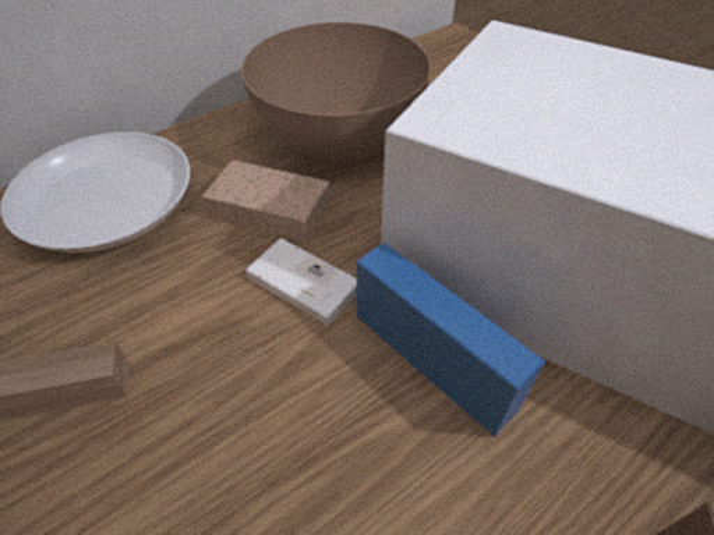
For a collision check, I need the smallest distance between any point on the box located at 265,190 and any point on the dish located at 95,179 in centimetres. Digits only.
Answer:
1.3
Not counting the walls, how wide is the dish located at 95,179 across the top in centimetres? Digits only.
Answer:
11.4
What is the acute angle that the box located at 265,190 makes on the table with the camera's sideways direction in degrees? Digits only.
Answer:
19
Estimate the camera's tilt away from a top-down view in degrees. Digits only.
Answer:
41
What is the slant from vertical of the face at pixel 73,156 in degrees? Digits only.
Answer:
39
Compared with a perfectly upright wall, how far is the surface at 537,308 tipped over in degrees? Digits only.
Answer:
0
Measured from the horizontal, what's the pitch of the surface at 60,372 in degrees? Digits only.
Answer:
0
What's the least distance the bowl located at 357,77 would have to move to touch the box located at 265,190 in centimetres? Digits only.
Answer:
1.8
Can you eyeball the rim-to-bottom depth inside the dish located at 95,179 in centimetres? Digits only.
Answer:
1.4
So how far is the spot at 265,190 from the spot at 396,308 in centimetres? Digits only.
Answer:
13.3
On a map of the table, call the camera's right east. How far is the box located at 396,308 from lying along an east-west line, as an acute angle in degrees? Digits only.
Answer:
47
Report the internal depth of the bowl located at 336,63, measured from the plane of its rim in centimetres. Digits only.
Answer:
5.7
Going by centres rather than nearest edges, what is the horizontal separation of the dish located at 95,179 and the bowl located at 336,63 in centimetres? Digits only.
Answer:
17.1
